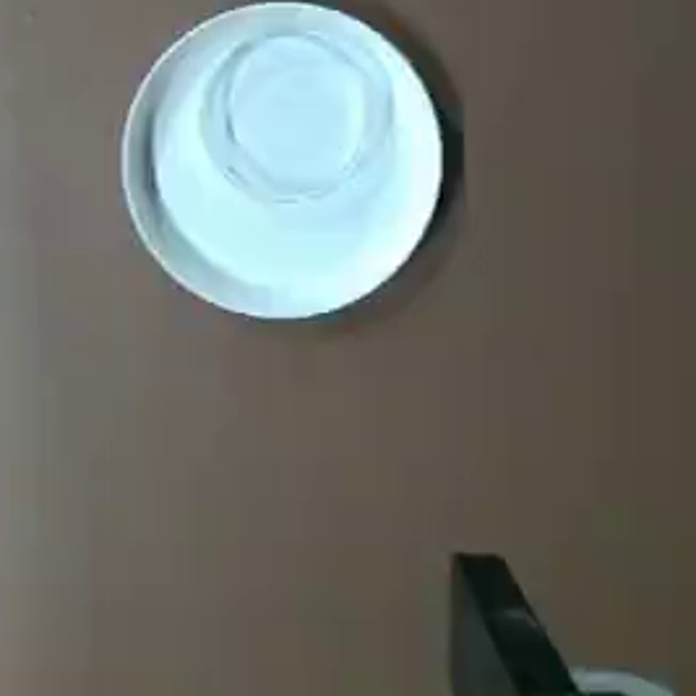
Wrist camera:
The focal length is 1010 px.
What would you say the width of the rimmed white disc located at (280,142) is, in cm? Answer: My estimate is 18.7 cm.
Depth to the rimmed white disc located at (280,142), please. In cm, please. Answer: I'd say 60.2 cm.
